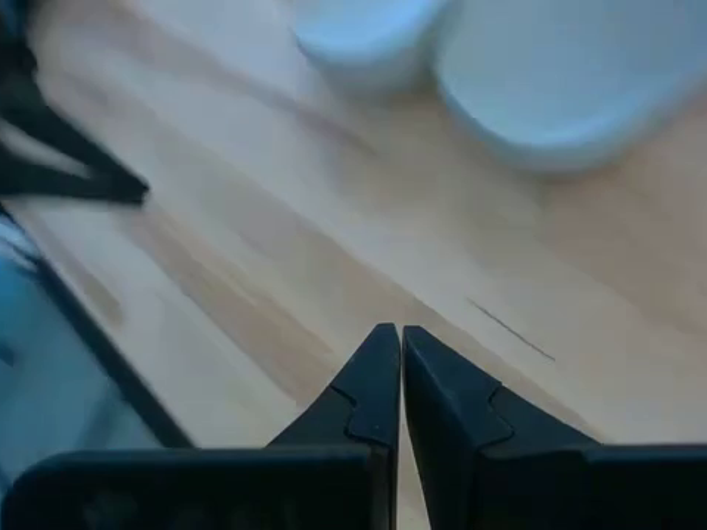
quick q: the spot at (389,102) under 10 cm from the cam? (Y/N)
Answer:
N
quick q: the spot at (229,354) under 60 cm from the cam? (Y/N)
Answer:
Y
quick q: the spot at (675,365) under 9.2 cm from the cam? (Y/N)
Answer:
N
